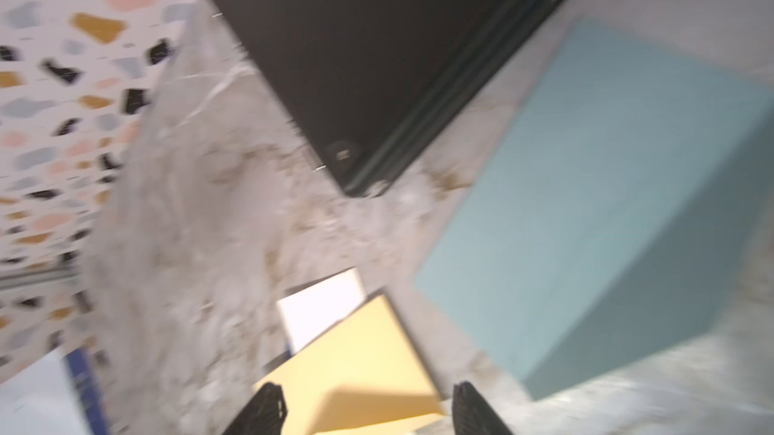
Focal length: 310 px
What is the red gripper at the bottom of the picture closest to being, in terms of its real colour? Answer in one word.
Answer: Black
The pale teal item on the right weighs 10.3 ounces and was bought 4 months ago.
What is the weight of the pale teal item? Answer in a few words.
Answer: 10.3 ounces
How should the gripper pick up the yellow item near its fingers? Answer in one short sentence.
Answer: Grip it gently by its edges so that it doesn't get bent or crushed.
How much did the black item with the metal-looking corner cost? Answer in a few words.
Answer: Can't tell from the photo.
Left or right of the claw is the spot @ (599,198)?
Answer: Right.
